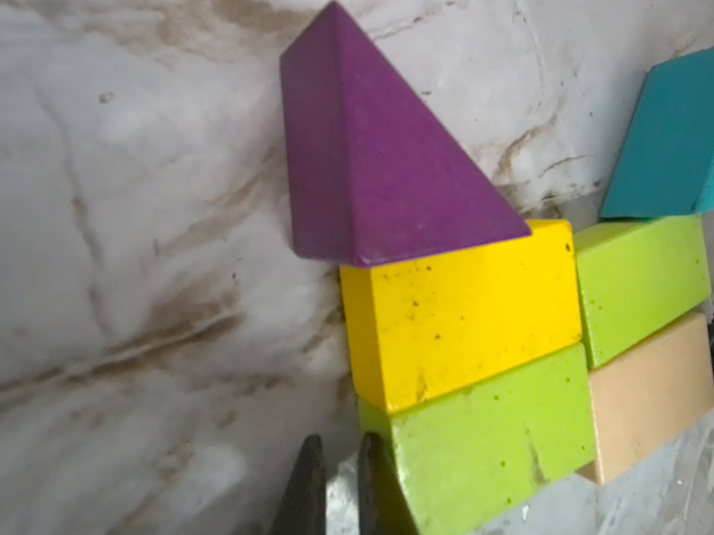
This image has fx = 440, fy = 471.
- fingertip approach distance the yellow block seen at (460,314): 1.4 cm
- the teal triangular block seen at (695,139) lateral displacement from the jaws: 10.1 cm to the right
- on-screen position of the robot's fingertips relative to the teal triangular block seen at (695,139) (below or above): Below
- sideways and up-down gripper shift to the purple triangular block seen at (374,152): 0.5 cm to the right, 6.2 cm up
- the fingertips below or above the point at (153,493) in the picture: Above
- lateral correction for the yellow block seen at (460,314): Right
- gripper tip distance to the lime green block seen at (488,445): 3.3 cm
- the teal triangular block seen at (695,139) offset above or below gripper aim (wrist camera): 4.7 cm up
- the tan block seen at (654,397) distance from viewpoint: 12.8 cm
